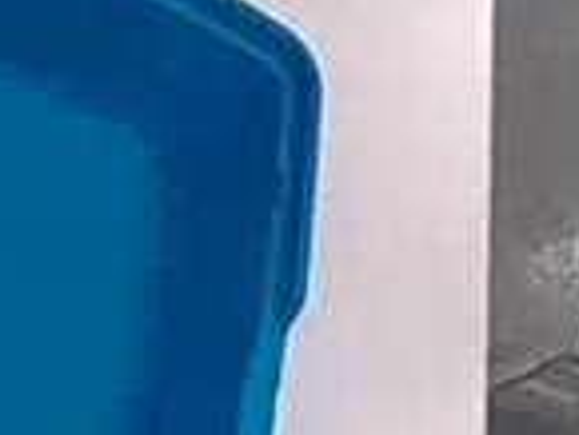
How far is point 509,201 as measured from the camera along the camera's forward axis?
6.191ft

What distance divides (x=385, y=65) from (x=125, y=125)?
0.19 metres

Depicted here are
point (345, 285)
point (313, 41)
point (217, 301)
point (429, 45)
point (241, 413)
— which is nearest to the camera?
point (241, 413)

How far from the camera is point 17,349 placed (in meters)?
0.32

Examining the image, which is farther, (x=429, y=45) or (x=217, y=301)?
(x=429, y=45)

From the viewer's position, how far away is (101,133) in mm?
378

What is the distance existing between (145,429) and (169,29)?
15.8 cm

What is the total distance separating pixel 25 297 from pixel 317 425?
0.495 feet

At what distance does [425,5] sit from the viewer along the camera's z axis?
1.857ft

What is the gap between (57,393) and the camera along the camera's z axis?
0.32m

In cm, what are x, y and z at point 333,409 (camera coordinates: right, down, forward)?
(2.0, 9.2, 40.9)

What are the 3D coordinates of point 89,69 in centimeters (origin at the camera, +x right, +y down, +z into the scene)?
(-8.4, -6.1, 36.3)

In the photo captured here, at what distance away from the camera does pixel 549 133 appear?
6.766 ft

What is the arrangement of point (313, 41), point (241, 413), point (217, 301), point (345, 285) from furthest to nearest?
1. point (313, 41)
2. point (345, 285)
3. point (217, 301)
4. point (241, 413)

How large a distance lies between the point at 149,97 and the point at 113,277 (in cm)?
8.0

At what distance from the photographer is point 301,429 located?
393 millimetres

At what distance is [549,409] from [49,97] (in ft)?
5.07

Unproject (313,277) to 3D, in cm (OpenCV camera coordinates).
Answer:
(1.1, 3.0, 43.1)

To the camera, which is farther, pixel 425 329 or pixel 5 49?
pixel 425 329

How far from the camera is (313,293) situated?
1.402 ft

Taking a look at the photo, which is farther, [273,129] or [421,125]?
[421,125]

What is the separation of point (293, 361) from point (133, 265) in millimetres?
92

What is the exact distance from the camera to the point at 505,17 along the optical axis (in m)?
2.12
